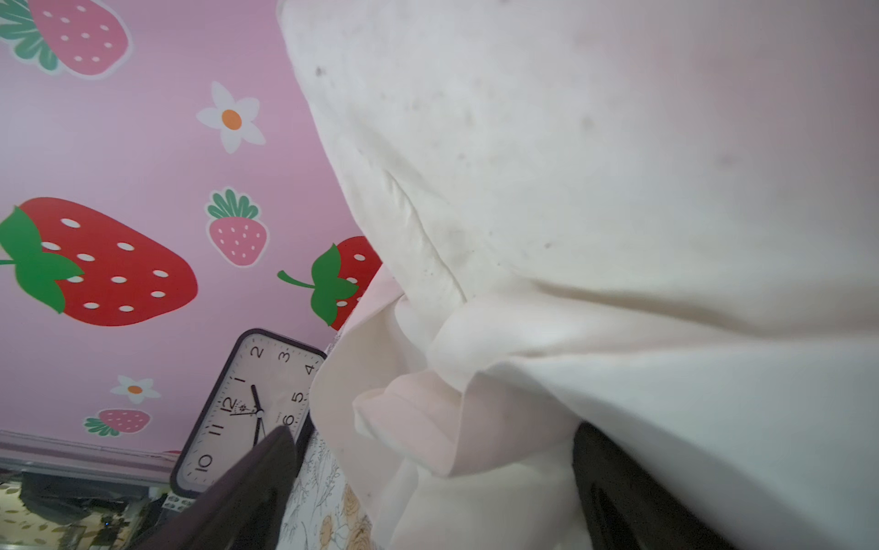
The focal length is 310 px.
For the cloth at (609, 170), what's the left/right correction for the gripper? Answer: right: 0.030 m
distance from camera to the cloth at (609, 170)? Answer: approximately 0.051 m
